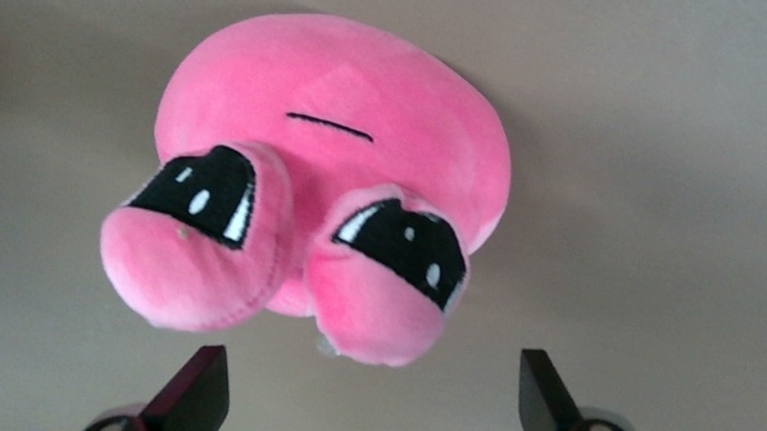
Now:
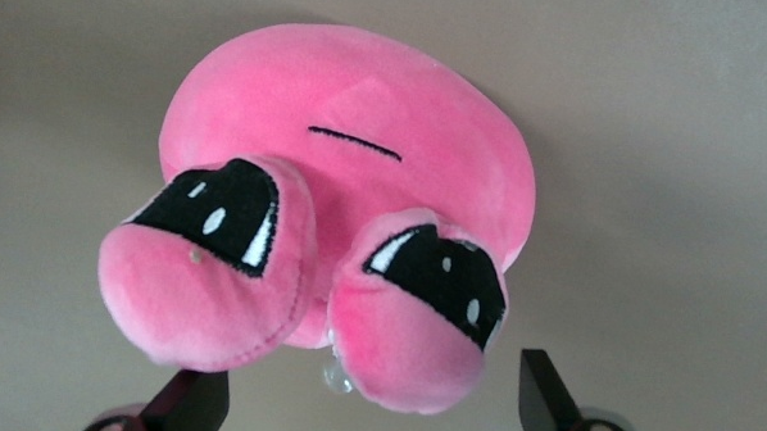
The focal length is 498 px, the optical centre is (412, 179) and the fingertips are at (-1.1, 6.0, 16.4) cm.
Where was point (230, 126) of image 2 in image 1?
[216, 114]
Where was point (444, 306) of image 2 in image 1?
[404, 270]
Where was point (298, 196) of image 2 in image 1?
[273, 178]
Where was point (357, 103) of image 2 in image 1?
[331, 89]
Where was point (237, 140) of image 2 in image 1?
[223, 127]
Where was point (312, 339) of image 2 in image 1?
[301, 307]
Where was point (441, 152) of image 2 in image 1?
[412, 132]
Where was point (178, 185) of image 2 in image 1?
[168, 171]
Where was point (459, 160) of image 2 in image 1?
[430, 140]
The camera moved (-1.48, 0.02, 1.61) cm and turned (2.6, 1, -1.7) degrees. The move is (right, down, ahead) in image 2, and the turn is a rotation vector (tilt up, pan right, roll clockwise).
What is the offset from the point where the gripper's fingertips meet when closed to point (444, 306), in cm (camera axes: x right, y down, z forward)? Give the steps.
In image 1: (404, 270)
Lens distortion: small
Without the rotation = (404, 270) rotated by (-2.6, -1, 1.7) degrees = (392, 293)
Disparity in x = 392 - 444 = -52 px
Pixels from centre = 392 - 412 = -20 px
Depth = (focal length * move right - pixels from centre * move ahead) / disparity = (498 * (-1.48) - (-20) * 1.61) / (-52) = (-737.04 - (-32.2)) / (-52) = -704.84 / (-52) = 13.6 cm
Right of the camera = (x - centre x) * depth / focal length = (444 - 412) * 13.6 / 498 = 0.9 cm
Down from the camera = (y - centre y) * depth / focal length = (306 - 179) * 13.6 / 498 = 3.5 cm
From the fingertips = (right, down, depth) - fingertips = (0.9, 3.5, 13.6) - (-1.1, 6.0, 16.4) = (2.0, -2.5, -2.8) cm
Between the fingers? no
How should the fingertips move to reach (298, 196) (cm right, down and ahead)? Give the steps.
In image 1: (273, 178)
Lens distortion: small
Without the rotation = (273, 178) rotated by (-2.6, -1, 1.7) degrees = (263, 196)
Disparity in x = 263 - 298 = -35 px
Pixels from centre = 263 - 412 = -149 px
Depth = (focal length * move right - pixels from centre * move ahead) / disparity = (498 * (-1.48) - (-149) * 1.61) / (-35) = (-737.04 - (-239.89)) / (-35) = -497.15 / (-35) = 14.2 cm
Right of the camera = (x - centre x) * depth / focal length = (298 - 412) * 14.2 / 498 = -3.3 cm
Down from the camera = (y - centre y) * depth / focal length = (196 - 179) * 14.2 / 498 = 0.5 cm
From the fingertips = (right, down, depth) - fingertips = (-3.3, 0.5, 14.2) - (-1.1, 6.0, 16.4) = (-2.2, -5.5, -2.2) cm
Between the fingers? no
